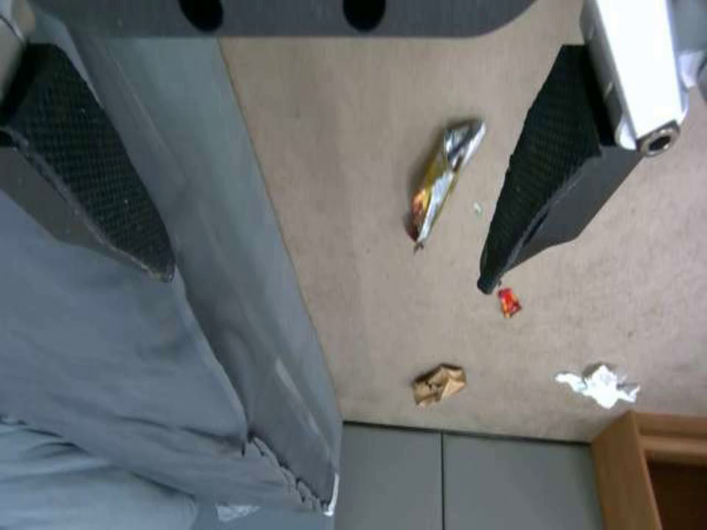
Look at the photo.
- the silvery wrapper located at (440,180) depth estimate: 0.518 meters
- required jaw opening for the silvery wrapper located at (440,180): 0.047 meters
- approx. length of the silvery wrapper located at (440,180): 0.193 meters
